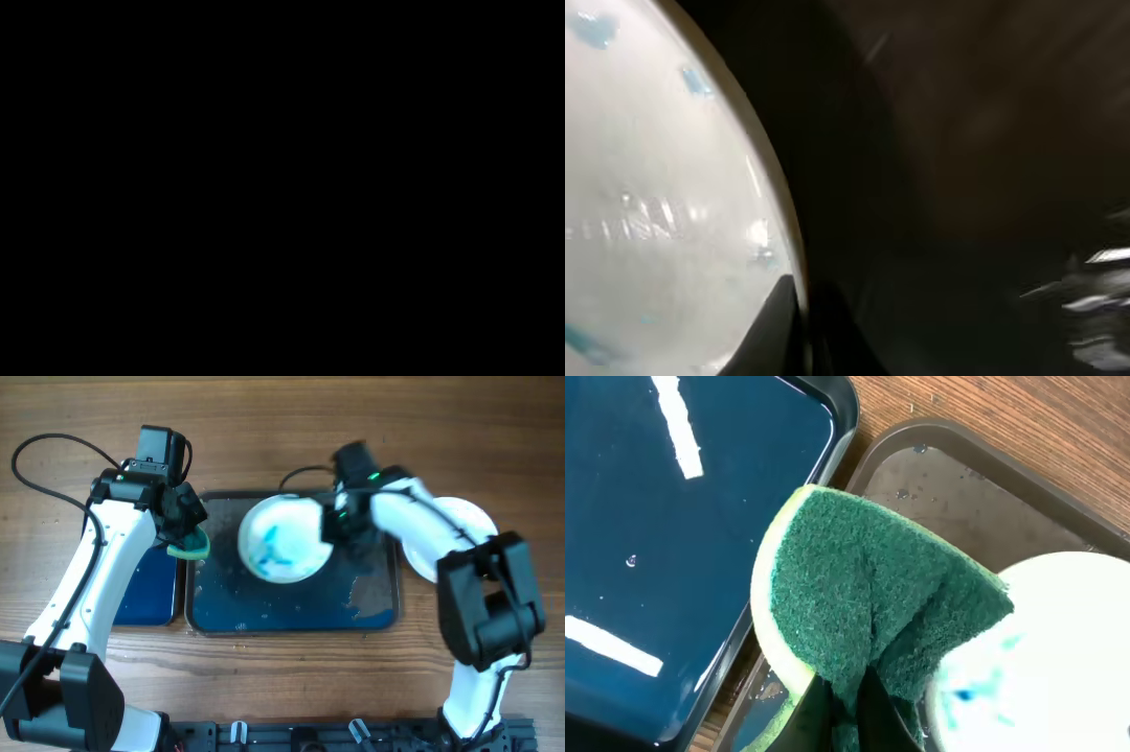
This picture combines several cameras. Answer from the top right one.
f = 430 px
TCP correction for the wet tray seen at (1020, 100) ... right: 0.044 m, up: 0.042 m
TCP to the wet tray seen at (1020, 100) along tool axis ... 0.010 m
